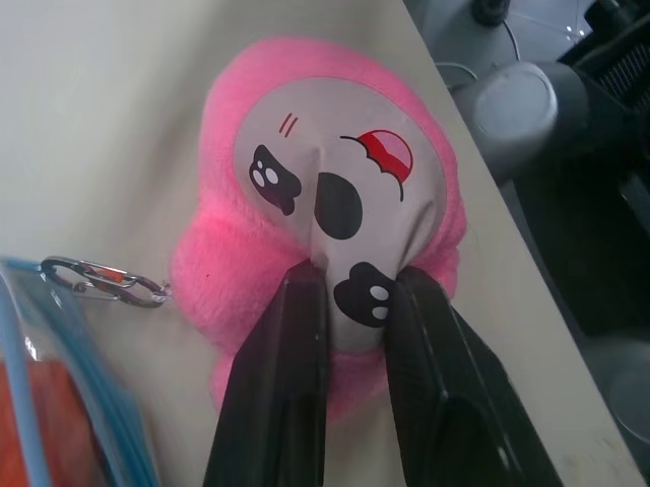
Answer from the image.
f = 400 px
[INFO] the small metal clip distance from lens: 124 millimetres
[INFO] viewer distance to the point at column 381, row 157: 87 millimetres
[INFO] distance from camera to the point at column 151, row 89: 157 millimetres
